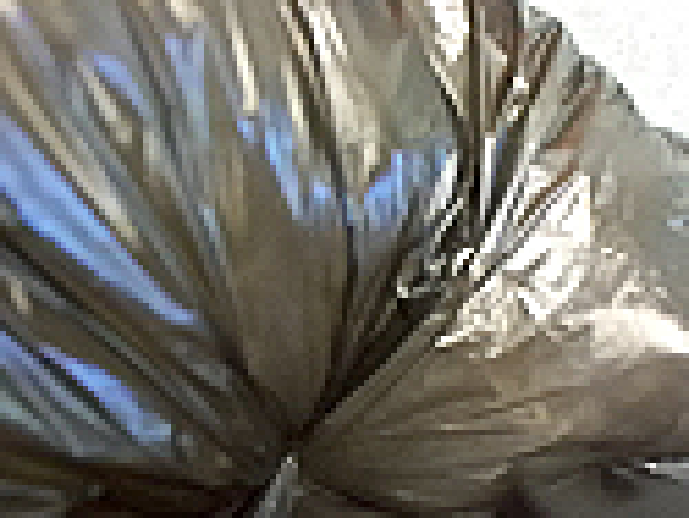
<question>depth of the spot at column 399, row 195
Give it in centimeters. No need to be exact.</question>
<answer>12 centimeters</answer>
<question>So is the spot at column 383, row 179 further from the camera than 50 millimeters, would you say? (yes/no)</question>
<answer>Yes</answer>
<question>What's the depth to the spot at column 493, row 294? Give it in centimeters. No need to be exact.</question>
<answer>12 centimeters</answer>
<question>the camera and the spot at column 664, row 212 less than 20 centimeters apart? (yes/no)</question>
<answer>Yes</answer>
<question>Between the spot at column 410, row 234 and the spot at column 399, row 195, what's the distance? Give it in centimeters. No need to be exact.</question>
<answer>1 centimeter</answer>
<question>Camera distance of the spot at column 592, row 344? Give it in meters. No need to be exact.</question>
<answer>0.12 meters</answer>
